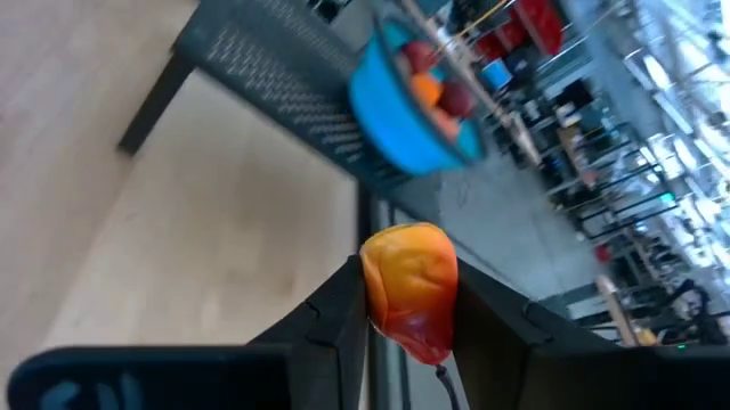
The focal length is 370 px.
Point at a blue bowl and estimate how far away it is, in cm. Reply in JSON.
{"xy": [406, 137], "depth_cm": 35.5}
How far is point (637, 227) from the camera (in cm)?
457.3
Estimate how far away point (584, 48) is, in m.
4.79
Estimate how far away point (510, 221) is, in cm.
434.4
